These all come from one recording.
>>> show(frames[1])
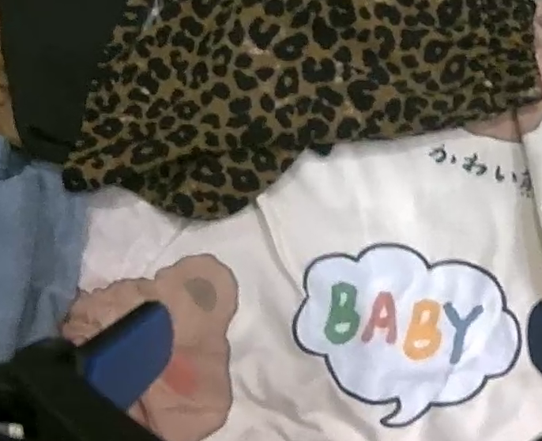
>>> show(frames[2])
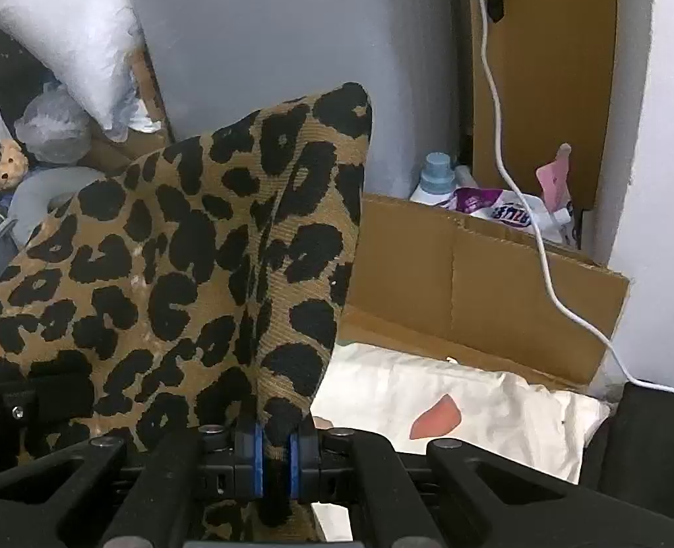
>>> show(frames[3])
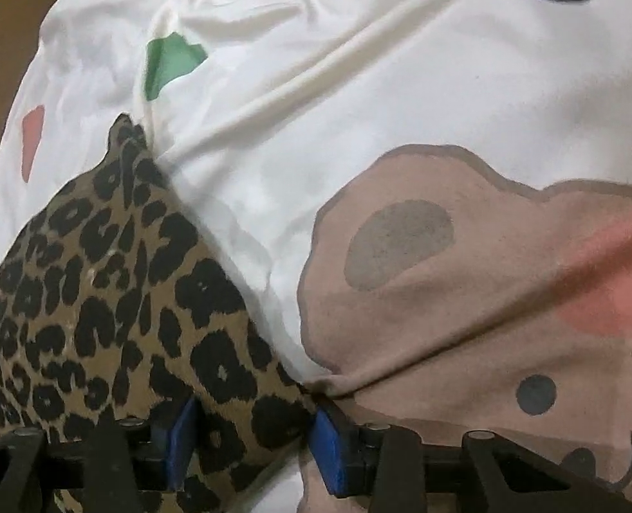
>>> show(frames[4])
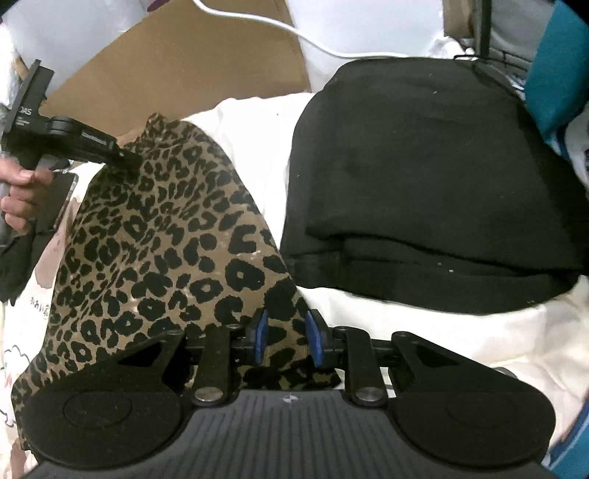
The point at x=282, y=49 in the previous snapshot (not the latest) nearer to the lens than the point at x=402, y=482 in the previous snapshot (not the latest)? no
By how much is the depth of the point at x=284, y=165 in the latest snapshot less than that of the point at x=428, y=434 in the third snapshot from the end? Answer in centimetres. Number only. 36.1
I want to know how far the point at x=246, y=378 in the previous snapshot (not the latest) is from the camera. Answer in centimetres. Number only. 14.5
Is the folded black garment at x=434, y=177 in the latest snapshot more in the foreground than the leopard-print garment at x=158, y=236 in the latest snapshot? yes
